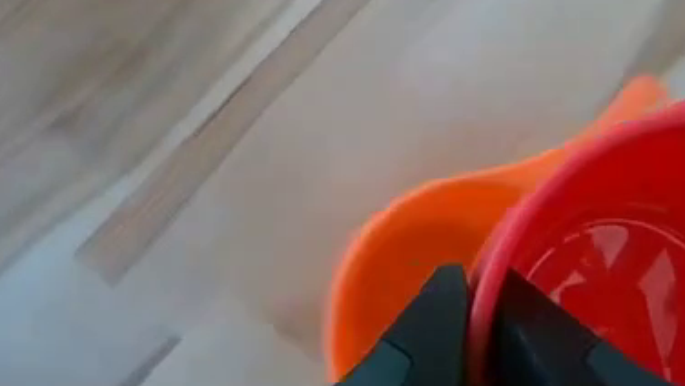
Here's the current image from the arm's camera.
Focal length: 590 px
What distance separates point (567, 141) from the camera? About 0.218 metres.
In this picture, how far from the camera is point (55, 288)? Somewhere near 0.202 metres.
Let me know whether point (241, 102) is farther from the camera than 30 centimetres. no
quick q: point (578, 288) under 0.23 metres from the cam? yes
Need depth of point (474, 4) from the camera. Point (474, 4) sits about 0.216 metres away.
